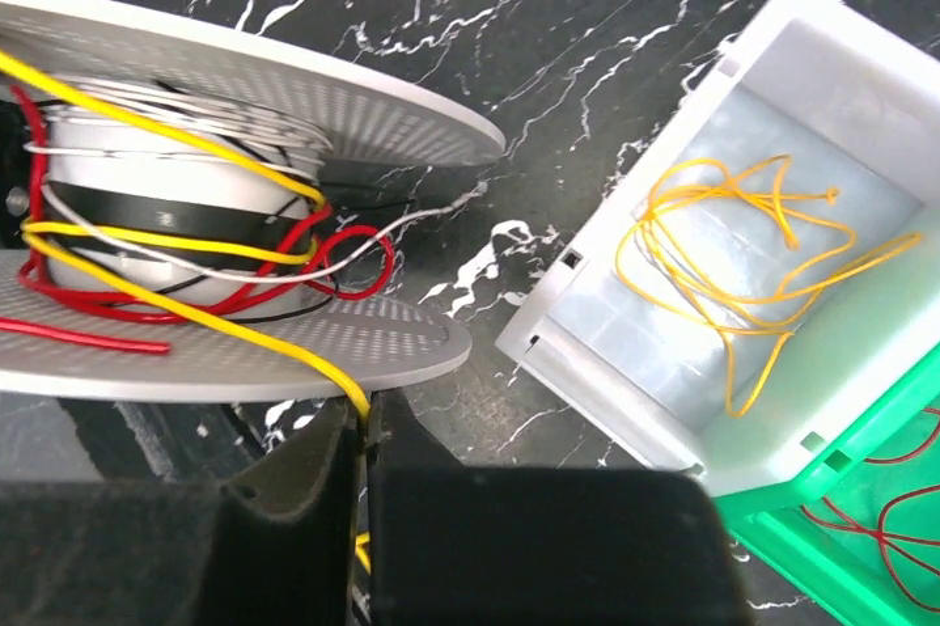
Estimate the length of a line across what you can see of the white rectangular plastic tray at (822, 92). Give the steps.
True size: about 12.0 cm
Edges: (650, 149), (915, 362)
Size in the image = sqrt((915 - 650)^2 + (362 - 149)^2) = 340 px
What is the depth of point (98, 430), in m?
0.410
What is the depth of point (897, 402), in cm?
20.0
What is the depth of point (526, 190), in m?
0.308
